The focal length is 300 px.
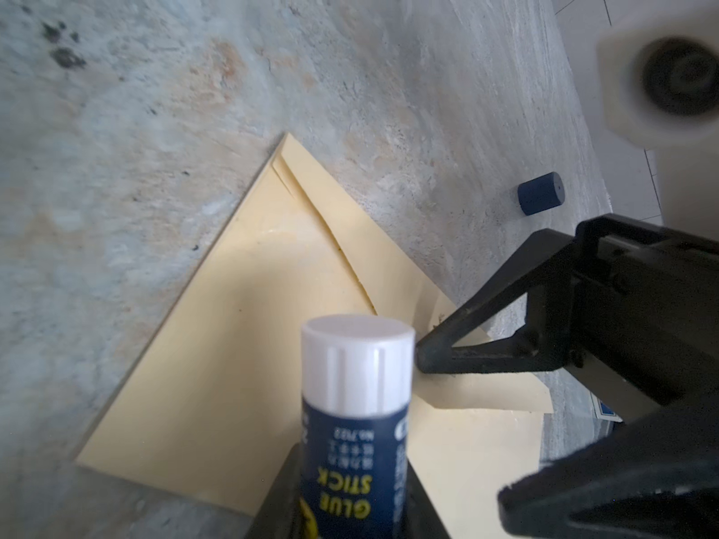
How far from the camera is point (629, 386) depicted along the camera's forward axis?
0.398 feet

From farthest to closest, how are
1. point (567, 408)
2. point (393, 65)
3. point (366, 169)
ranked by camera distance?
point (567, 408), point (393, 65), point (366, 169)

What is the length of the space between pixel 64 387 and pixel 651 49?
0.524 ft

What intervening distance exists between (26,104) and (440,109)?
19.3cm

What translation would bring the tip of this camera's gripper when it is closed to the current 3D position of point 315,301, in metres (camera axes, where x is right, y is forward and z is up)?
(-0.009, 0.018, 0.045)

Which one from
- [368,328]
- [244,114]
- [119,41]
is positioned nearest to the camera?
[368,328]

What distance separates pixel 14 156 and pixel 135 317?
4.3 centimetres

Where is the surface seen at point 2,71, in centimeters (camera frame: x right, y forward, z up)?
(-8.3, 6.7, 4.3)

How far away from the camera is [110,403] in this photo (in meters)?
0.067

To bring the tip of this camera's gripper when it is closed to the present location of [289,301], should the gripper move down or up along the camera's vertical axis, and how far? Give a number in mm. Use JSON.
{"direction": "up", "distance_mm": 46}

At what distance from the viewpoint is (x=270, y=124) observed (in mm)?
113

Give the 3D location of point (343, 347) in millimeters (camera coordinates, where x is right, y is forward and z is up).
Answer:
(-3, 57, -14)

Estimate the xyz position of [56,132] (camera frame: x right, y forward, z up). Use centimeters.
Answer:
(-7.5, 7.1, 3.2)

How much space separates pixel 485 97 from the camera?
9.89 inches

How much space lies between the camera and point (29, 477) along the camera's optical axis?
0.056 meters

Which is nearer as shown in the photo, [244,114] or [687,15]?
[687,15]

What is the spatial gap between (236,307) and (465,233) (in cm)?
14.9

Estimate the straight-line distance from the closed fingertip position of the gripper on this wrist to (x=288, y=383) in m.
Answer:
0.027

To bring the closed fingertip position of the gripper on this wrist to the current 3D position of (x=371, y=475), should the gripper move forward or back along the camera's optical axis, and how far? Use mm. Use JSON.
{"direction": "back", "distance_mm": 33}

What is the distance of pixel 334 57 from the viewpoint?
0.471 ft

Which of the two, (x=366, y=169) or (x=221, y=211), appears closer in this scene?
(x=221, y=211)

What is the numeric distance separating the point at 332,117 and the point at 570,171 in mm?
362

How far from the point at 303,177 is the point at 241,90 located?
0.035 metres

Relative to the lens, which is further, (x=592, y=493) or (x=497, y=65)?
(x=497, y=65)

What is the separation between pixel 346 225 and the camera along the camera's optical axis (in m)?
0.126

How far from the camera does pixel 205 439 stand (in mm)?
78

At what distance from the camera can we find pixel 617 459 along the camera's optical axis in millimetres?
74
